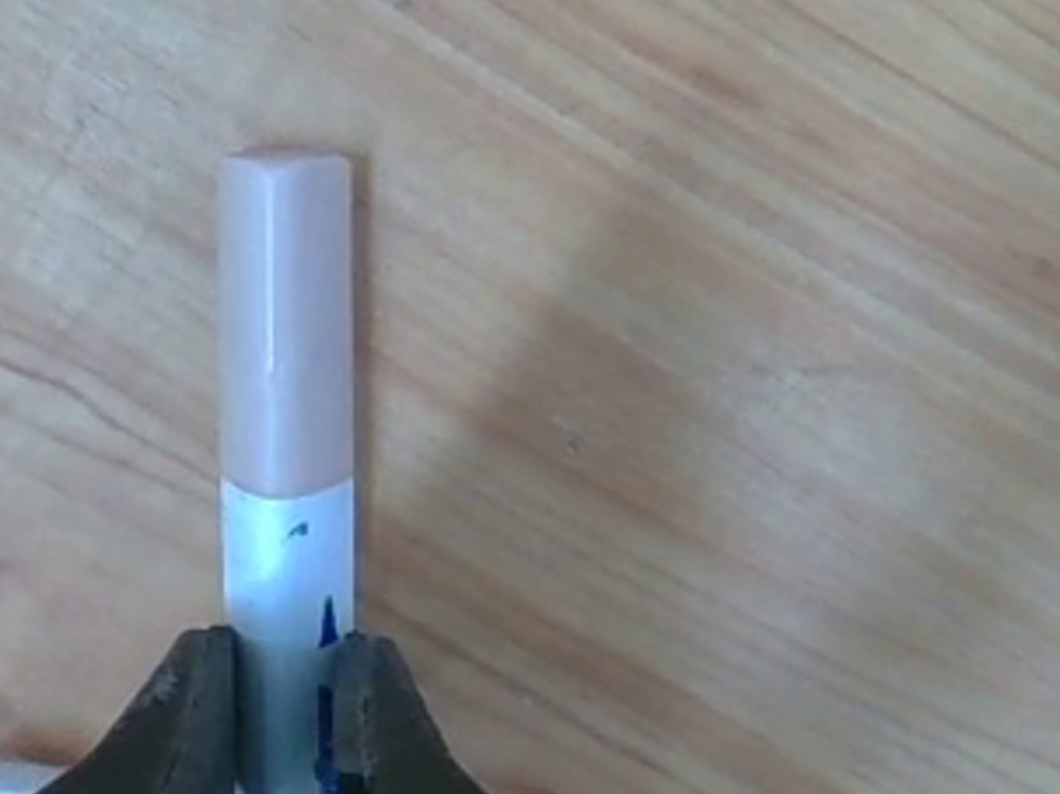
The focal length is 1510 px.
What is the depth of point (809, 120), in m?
0.133
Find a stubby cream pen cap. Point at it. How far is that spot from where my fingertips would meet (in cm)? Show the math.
Where the fingertips would meet: pixel (293, 672), depth ≈ 14.9 cm
Stubby cream pen cap: pixel (288, 187), depth ≈ 13.5 cm
Forward = object depth - fingertip depth = 13.5 - 14.9 = -1.4 cm
Right of the fingertips ≈ 0.0 cm
Down from the fingertips ≈ -4.5 cm
Distance = sqrt(forward^2 + right^2 + down^2) = sqrt((-1.4)^2 + 0.0^2 + (-4.5)^2) = 4.7 cm
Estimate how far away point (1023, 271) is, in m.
0.134
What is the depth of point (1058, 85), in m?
0.129
